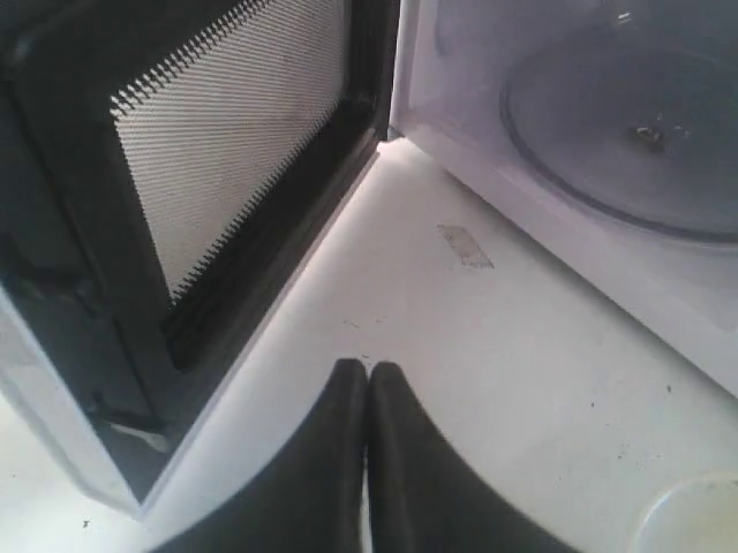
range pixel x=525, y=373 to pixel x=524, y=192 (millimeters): 119
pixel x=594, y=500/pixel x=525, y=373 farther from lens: pixel x=525, y=373
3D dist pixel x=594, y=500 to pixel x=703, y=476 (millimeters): 65
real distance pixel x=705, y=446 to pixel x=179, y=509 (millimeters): 292
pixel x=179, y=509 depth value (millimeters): 295
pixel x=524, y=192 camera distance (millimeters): 384
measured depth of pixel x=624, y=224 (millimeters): 350
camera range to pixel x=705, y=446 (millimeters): 327
